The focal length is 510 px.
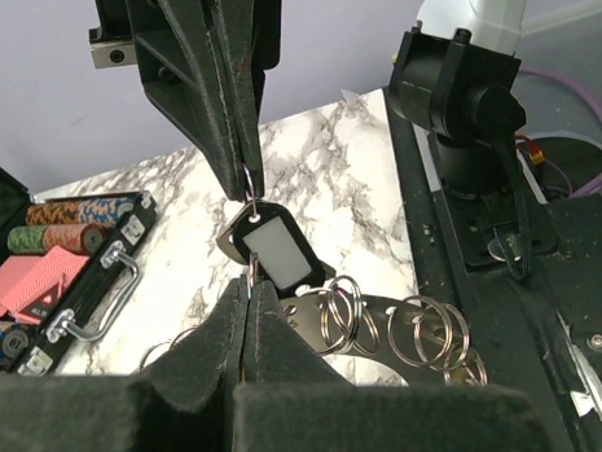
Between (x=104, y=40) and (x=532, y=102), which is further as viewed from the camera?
(x=532, y=102)

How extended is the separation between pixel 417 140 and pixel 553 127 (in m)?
0.132

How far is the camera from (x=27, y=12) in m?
0.667

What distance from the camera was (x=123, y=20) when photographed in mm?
204

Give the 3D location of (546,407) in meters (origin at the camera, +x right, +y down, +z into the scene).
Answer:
(0.151, 0.111, 0.316)

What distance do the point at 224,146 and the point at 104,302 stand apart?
1.424 feet

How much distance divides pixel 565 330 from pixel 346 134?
1.162ft

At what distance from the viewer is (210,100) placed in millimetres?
158

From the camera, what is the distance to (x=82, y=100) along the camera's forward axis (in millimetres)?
751

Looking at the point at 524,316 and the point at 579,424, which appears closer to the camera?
the point at 579,424

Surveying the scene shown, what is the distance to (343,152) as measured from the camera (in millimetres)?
595

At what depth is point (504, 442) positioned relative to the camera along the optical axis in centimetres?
3.2

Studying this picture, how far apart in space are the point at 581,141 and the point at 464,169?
133mm

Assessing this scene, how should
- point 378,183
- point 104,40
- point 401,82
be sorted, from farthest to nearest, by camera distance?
point 378,183 → point 401,82 → point 104,40

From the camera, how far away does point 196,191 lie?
64.2 cm

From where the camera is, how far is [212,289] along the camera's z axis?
494 millimetres

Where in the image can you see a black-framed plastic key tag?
[271, 253]

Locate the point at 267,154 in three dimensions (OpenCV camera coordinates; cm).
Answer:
(-4.4, -9.1, 64.9)
